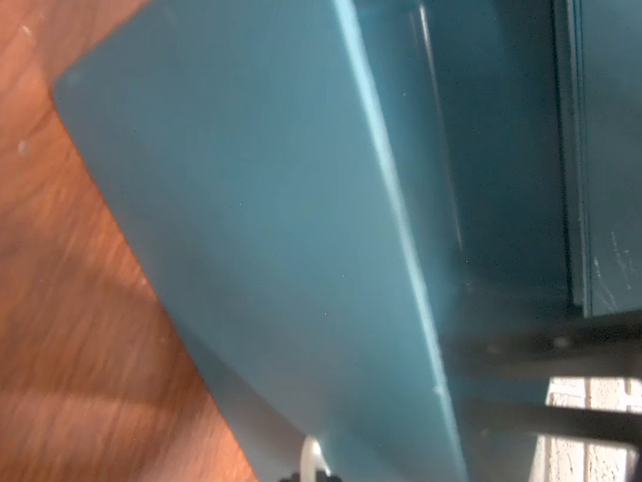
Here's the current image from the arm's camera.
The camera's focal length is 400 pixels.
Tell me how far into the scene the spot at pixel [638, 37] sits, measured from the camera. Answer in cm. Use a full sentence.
The depth of the spot at pixel [638, 37] is 15.6 centimeters.
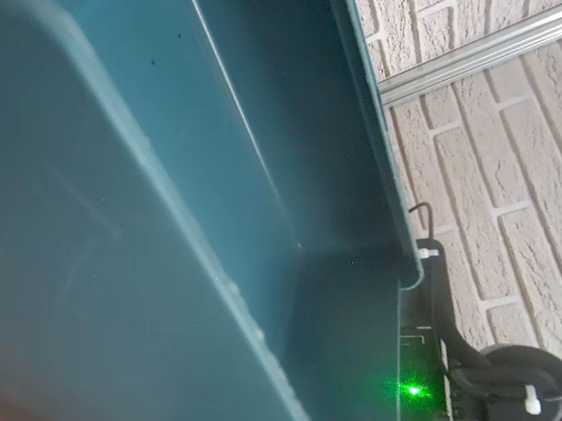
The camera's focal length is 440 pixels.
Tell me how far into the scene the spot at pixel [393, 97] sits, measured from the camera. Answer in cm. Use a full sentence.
The depth of the spot at pixel [393, 97] is 83.3 centimeters.
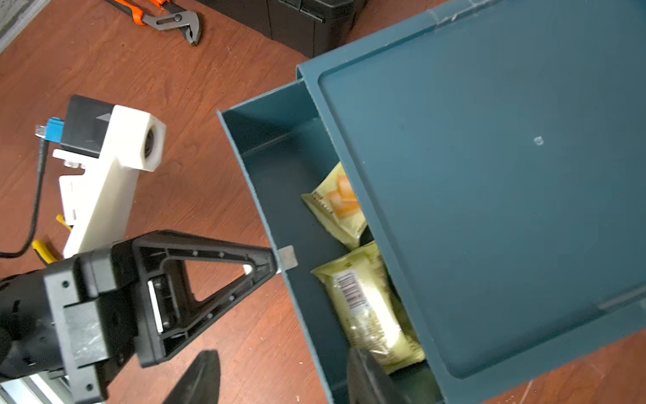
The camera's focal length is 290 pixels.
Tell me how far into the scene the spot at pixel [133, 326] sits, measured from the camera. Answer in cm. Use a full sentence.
The depth of the spot at pixel [133, 326] is 15.2 centimeters.
